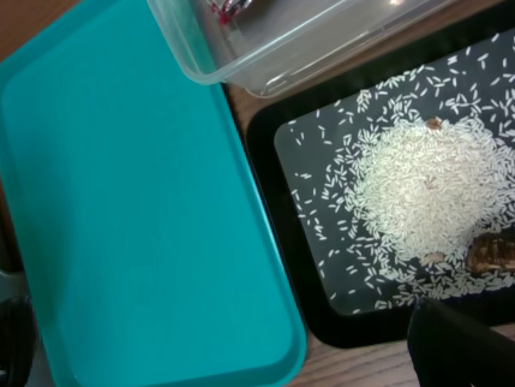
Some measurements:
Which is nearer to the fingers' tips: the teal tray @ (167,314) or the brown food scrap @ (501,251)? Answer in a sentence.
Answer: The brown food scrap, it's closer.
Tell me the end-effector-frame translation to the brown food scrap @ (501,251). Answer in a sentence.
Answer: It's 18.5 cm to the right, 8.2 cm down and 14.1 cm forward.
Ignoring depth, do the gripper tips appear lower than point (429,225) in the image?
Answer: Yes.
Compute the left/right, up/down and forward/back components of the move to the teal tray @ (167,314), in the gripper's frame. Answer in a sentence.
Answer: Measured from the fingertips in the gripper frame, the teal tray @ (167,314) lies 5.4 cm to the left, 21.5 cm down and 22.0 cm forward.
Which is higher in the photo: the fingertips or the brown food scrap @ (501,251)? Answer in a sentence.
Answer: In the photo, the brown food scrap @ (501,251) appears higher than the fingertips.
